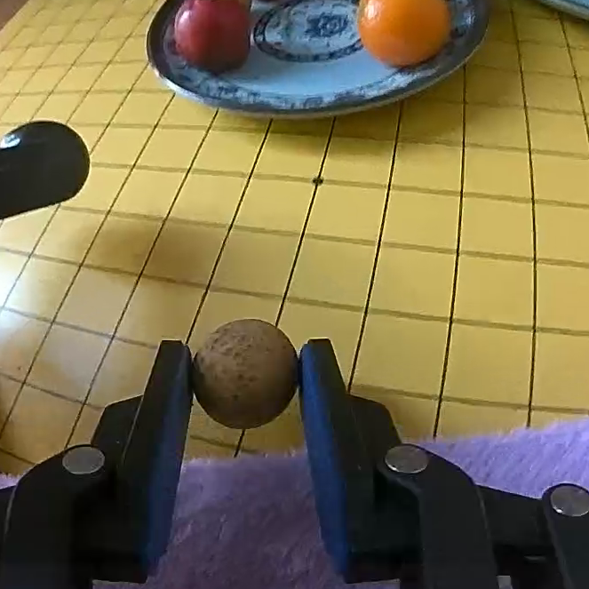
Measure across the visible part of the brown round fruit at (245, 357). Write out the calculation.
Physical span ≈ 2.4 cm
Endpoints: (245, 319), (245, 427)
Apparent span = 427 − 319 = 108 px
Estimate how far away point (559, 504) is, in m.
0.063
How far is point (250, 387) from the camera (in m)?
0.110
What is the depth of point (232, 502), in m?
0.102
